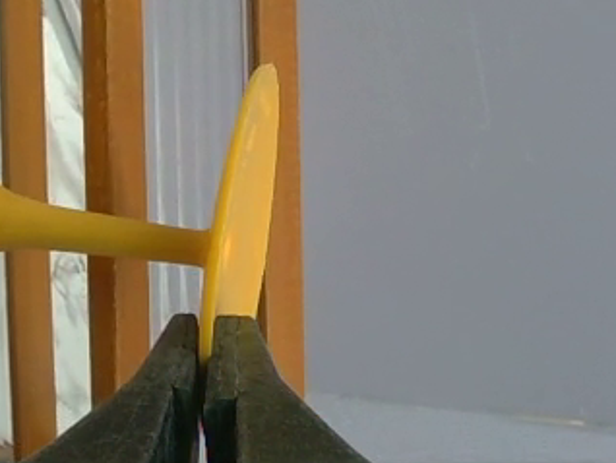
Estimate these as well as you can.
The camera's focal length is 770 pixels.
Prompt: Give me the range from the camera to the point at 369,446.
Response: 65.3 cm, roughly.

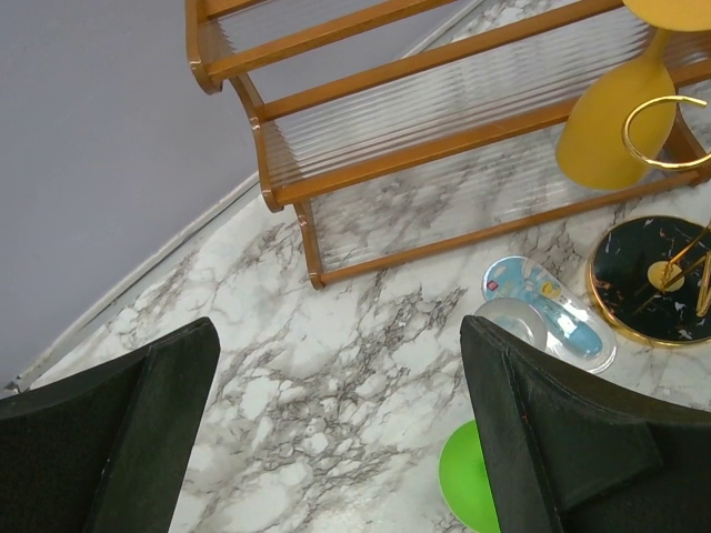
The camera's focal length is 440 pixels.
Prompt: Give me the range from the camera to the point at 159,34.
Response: 47.3 cm, roughly.

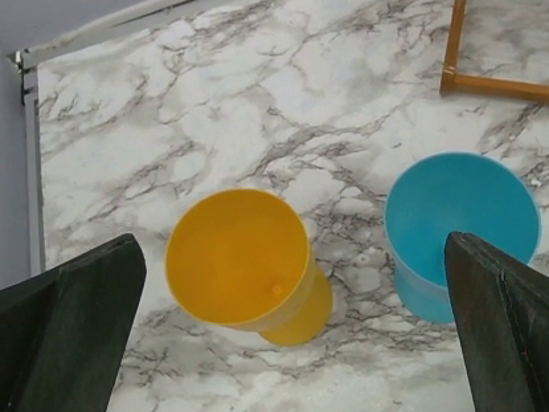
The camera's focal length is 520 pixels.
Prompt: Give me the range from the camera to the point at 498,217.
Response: 30.4 cm, roughly.

